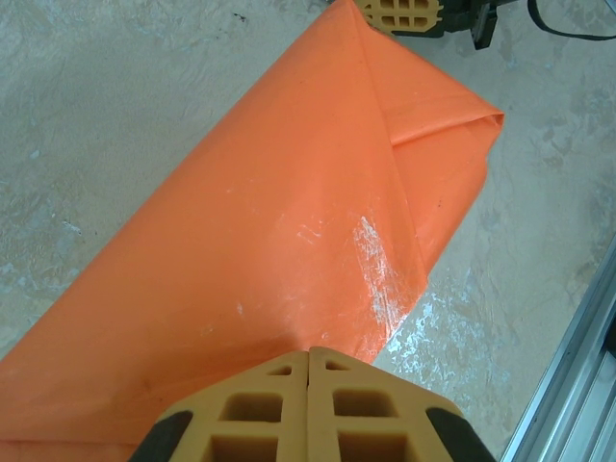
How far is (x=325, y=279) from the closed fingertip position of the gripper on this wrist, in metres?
0.022

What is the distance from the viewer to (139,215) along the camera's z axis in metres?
0.092

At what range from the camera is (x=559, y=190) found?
0.351 metres

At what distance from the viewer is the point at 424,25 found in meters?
0.273

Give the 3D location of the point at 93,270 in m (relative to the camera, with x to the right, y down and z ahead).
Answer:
(-0.048, 0.010, 0.084)

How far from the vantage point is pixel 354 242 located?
0.101 meters

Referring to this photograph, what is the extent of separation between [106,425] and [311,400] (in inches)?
1.74

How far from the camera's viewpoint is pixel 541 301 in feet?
1.066

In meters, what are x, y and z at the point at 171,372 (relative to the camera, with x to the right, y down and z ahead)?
(-0.029, 0.031, 0.082)

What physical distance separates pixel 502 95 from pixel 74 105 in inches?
13.68

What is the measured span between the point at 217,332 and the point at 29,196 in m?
0.188

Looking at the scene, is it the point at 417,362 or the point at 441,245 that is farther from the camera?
the point at 417,362

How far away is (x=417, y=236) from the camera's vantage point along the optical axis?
10.9cm

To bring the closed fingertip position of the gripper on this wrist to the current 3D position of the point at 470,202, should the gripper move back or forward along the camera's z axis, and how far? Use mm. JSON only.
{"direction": "forward", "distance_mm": 30}

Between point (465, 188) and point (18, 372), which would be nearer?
point (18, 372)

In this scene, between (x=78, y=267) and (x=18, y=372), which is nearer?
(x=18, y=372)

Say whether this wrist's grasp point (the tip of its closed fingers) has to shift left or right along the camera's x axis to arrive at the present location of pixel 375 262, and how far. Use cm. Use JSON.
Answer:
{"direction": "right", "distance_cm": 1.9}

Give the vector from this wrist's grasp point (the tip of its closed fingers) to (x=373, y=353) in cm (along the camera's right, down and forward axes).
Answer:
(1.8, 0.0, 0.7)

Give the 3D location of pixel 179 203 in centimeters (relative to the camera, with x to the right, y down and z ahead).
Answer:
(-3.1, -0.6, 9.2)

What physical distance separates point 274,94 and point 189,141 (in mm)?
157

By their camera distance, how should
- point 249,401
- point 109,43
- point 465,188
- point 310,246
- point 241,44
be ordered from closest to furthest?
point 249,401
point 310,246
point 465,188
point 109,43
point 241,44

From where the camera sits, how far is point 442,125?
115 millimetres

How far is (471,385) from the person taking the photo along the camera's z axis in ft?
0.947

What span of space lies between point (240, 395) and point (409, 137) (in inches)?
3.28

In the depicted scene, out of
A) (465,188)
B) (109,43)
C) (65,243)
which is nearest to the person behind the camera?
(465,188)

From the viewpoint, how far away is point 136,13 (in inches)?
9.60

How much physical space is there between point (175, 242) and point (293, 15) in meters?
0.256
